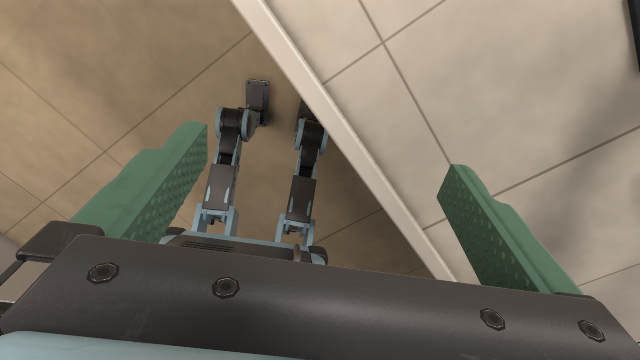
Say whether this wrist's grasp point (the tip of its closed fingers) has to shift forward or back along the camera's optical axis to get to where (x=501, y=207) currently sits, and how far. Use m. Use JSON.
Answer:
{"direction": "back", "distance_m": 0.029}

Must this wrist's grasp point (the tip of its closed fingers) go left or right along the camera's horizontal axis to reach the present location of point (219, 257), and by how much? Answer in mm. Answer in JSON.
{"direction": "left", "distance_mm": 24}

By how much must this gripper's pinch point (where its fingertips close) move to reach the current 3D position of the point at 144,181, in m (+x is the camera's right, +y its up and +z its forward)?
(-0.058, -0.009, -0.053)

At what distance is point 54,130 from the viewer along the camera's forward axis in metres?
1.44

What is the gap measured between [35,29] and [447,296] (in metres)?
1.69

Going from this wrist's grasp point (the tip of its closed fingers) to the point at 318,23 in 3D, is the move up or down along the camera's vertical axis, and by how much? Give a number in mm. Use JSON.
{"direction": "up", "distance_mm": 178}

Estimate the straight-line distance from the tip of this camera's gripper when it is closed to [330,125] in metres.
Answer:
0.30

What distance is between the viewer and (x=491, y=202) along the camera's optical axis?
12.5cm

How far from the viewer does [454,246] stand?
22.77 inches

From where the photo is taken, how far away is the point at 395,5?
37.8cm

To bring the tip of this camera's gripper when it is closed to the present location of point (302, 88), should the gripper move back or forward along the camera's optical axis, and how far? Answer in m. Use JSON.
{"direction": "forward", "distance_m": 0.262}

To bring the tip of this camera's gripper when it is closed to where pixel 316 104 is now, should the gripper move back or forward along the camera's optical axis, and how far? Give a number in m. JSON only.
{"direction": "forward", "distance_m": 0.273}

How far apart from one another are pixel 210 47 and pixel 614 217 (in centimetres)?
128.3

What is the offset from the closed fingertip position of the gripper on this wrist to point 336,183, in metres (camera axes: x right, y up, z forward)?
(0.075, -0.025, 1.426)

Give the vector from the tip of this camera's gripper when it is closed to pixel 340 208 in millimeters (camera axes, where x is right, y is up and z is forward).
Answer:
(99, -152, 1506)

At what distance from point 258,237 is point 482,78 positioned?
1512 mm

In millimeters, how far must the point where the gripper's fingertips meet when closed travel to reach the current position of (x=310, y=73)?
283

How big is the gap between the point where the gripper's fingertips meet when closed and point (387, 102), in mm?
315

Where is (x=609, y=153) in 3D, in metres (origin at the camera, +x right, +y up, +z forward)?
(0.424, 0.039, 0.480)

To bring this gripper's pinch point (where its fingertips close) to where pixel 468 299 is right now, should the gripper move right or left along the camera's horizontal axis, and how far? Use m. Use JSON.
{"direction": "right", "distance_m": 0.025}
